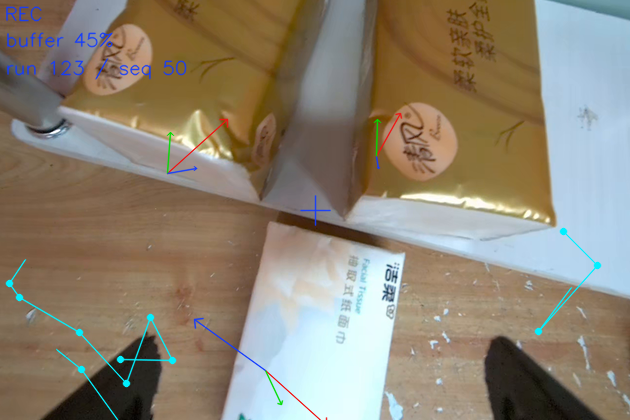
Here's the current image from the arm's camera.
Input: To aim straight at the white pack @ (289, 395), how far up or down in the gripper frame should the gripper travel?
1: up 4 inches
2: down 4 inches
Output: 2
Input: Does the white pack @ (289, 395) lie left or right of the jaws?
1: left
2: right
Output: 1
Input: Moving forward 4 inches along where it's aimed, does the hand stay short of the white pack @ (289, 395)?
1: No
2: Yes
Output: 1
